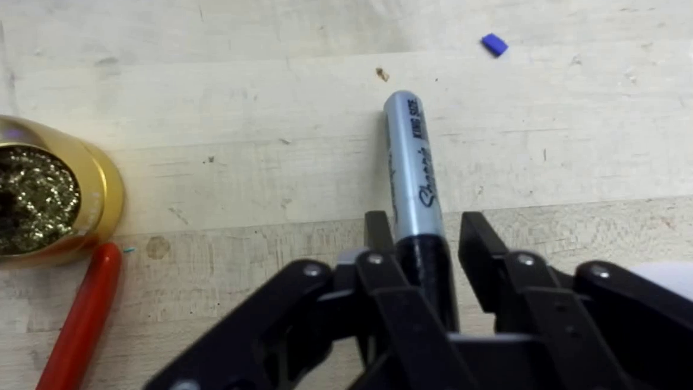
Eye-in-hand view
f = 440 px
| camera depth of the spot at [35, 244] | 18.5 centimetres |
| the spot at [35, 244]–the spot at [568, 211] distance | 26.1 centimetres |
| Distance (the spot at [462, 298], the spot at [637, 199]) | 11.3 centimetres |
